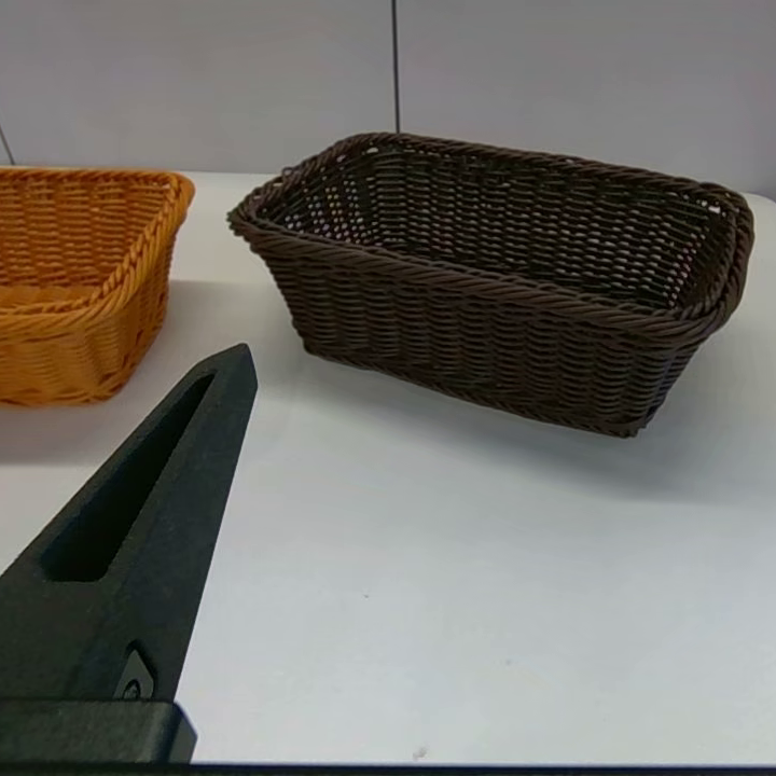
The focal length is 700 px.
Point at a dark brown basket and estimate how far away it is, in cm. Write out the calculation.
Location: (468, 300)
Opposite edges: (229, 221), (724, 322)
Size in pixels = sqrt((724 - 229)^2 + (322 - 221)^2) = 505 px
True size: about 26.7 cm
Distance = focal length * true size / size in pixels = 700 * 26.7 / 505 = 37.0 cm
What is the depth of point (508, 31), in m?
0.605
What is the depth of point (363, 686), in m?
0.272
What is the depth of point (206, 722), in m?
0.261
